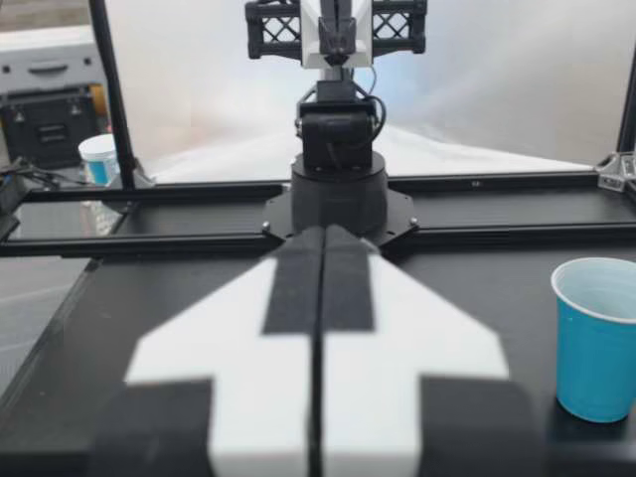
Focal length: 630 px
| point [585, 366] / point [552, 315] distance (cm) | 17 |
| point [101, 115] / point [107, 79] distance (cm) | 246 |
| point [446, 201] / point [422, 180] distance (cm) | 6 |
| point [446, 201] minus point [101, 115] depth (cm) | -222 |
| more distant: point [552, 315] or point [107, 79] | point [107, 79] |
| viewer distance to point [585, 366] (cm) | 52 |
